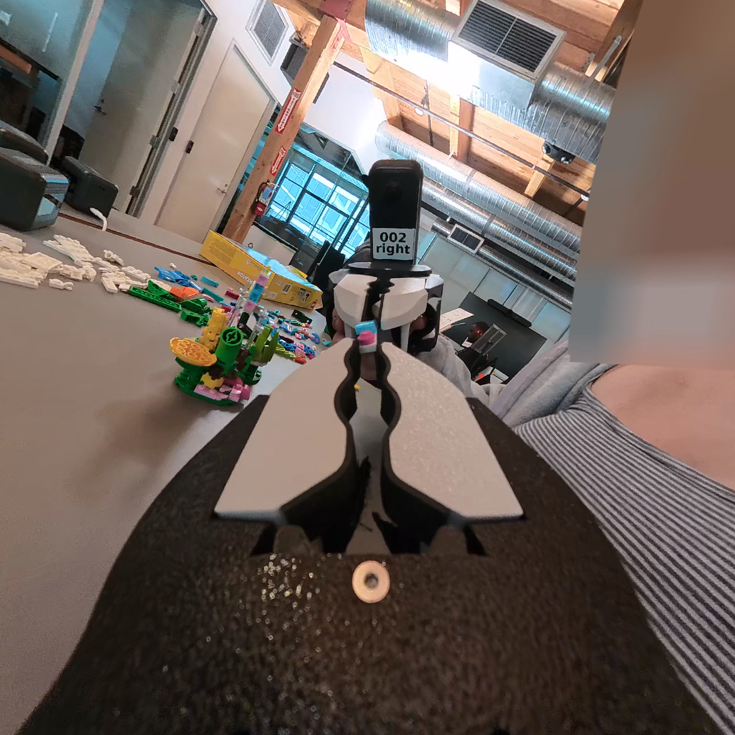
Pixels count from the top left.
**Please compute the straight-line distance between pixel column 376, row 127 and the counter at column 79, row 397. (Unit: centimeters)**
584

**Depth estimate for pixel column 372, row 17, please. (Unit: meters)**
2.42

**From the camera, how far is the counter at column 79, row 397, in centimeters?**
17

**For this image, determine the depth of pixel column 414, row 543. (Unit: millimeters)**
216

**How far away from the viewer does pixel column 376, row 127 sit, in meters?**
4.70

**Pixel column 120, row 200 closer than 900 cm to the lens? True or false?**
True.

